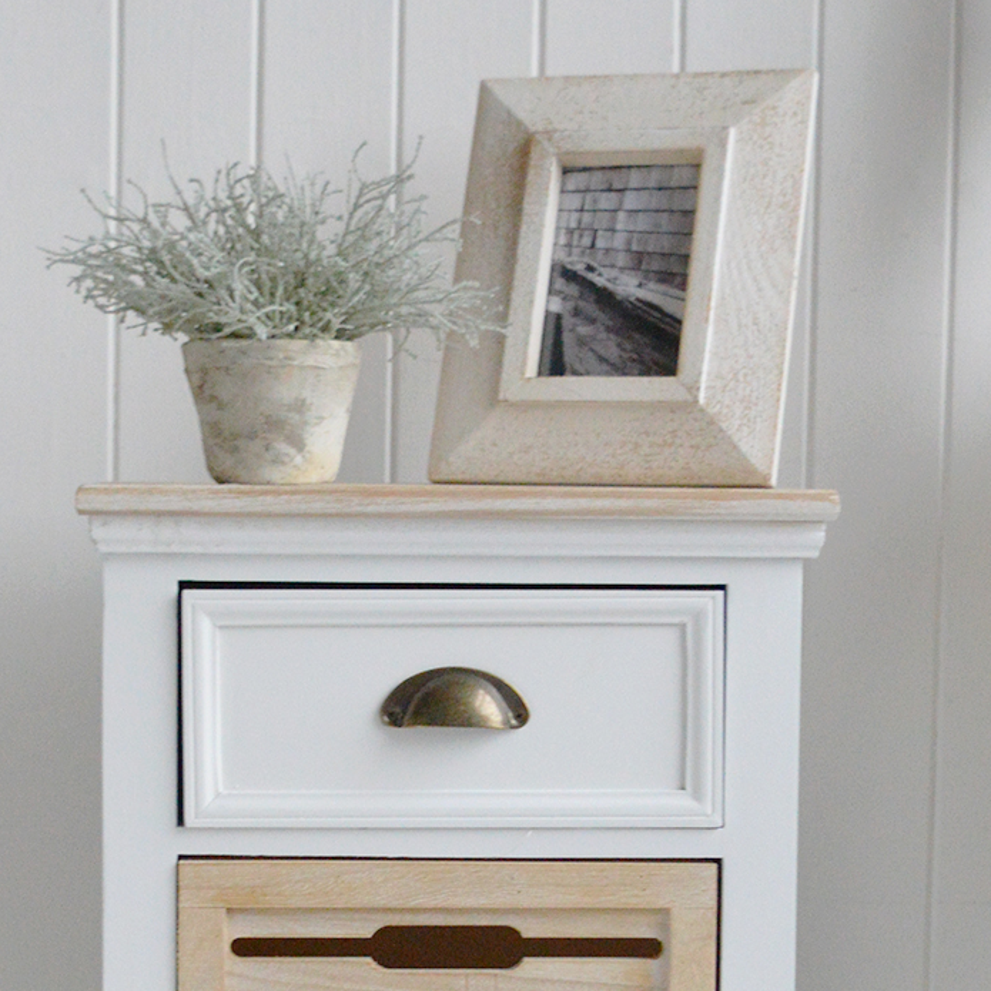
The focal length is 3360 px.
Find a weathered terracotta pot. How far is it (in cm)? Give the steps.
Pixel: (271, 405)
Endpoints: (191, 397), (351, 414)
Span in the image = sqrt((351 - 191)^2 + (414 - 397)^2) = 161 px
Actual span ≈ 8.0 cm
Depth = focal length * actual span / span in the image = 3360 * 8.0 / 161 = 167.0 cm
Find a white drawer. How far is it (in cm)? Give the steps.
Pixel: (380, 774)
Endpoints: (186, 712), (719, 712)
Span in the image = 719 - 186 = 533 px
Actual span ≈ 26.1 cm
Depth = focal length * actual span / span in the image = 3360 * 26.1 / 533 = 164.5 cm
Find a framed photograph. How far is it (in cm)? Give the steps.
Pixel: (629, 280)
Endpoints: (558, 482), (699, 79)
Span in the image = sqrt((699 - 558)^2 + (482 - 79)^2) = 427 px
Actual span ≈ 22.1 cm
Depth = focal length * actual span / span in the image = 3360 * 22.1 / 427 = 173.9 cm
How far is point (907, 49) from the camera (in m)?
1.890
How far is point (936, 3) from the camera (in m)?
1.889
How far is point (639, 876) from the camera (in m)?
1.654
